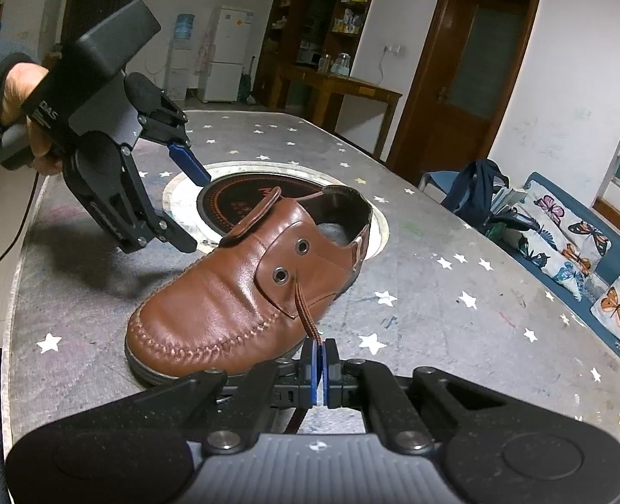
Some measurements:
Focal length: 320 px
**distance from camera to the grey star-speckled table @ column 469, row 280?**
Roughly 39.4 centimeters

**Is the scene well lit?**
Yes, the scene is brightly and clearly lit.

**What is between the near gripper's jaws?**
A brown shoelace is between the near gripper's jaws.

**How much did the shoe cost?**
Can't tell from the photo.

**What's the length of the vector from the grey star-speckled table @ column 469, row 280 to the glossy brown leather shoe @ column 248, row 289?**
Roughly 31.4 centimeters

